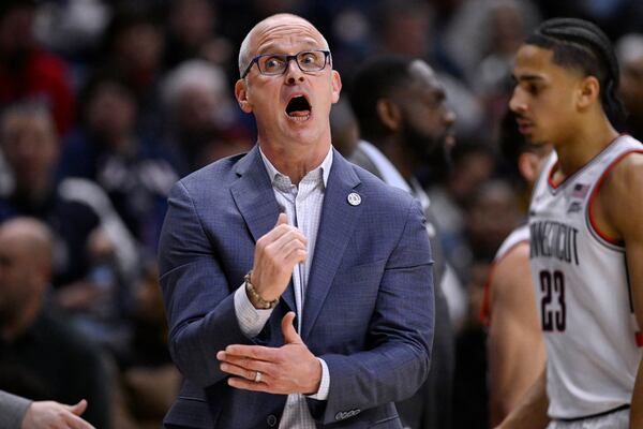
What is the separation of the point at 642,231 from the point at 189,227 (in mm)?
2010

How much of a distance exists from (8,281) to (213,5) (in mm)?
9819

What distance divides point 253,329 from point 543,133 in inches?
110

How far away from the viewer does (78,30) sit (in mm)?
21328

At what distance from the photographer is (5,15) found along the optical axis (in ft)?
61.8

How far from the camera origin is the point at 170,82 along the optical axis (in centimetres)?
2027

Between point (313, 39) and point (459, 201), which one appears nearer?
point (313, 39)

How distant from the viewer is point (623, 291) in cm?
905

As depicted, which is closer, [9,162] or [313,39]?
[313,39]

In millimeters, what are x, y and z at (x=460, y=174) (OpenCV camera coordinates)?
(1185, -343, 21500)

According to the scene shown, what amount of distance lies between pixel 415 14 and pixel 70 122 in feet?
16.1

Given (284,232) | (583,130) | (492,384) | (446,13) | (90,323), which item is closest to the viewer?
(284,232)

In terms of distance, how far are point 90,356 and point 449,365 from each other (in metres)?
2.78

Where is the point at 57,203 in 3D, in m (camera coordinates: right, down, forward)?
(-1.73, -0.07, 16.50)

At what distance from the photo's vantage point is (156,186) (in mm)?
17766

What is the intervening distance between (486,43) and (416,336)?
1749cm

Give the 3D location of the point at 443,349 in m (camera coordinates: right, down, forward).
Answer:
(0.52, 0.58, 10.86)

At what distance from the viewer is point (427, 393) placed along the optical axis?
10.8 meters

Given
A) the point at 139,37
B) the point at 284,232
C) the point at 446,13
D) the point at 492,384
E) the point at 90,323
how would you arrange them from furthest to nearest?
1. the point at 446,13
2. the point at 139,37
3. the point at 90,323
4. the point at 492,384
5. the point at 284,232

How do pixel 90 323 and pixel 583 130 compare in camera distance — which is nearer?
pixel 583 130

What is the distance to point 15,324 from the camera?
44.4ft

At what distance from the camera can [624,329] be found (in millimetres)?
9078

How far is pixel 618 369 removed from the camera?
29.9 feet
